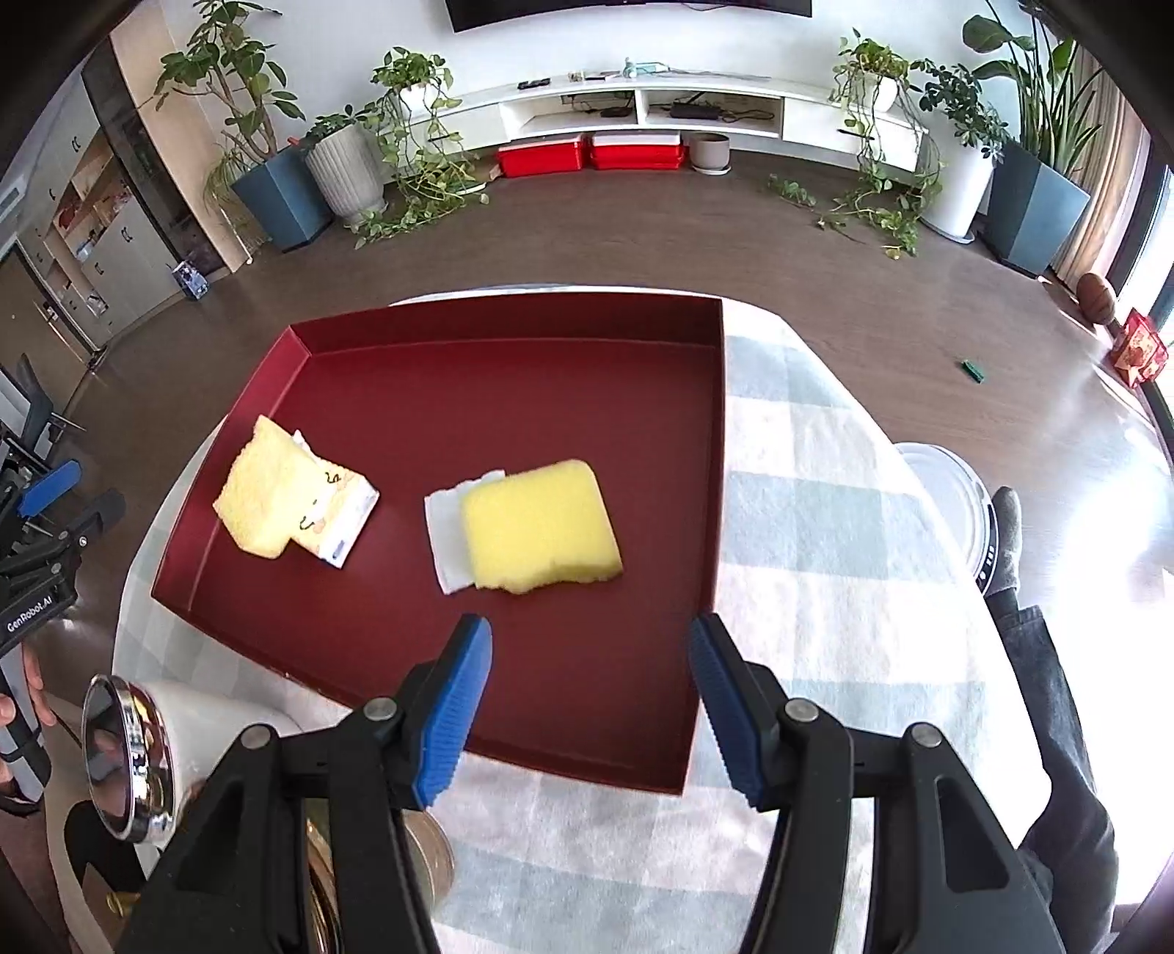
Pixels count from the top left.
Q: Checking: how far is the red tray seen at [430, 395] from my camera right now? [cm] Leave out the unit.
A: 28.3
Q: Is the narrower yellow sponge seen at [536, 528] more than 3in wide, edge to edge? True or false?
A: False
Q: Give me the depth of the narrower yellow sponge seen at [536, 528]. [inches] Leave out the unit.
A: 7.8
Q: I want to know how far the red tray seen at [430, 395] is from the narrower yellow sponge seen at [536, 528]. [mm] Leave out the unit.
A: 145
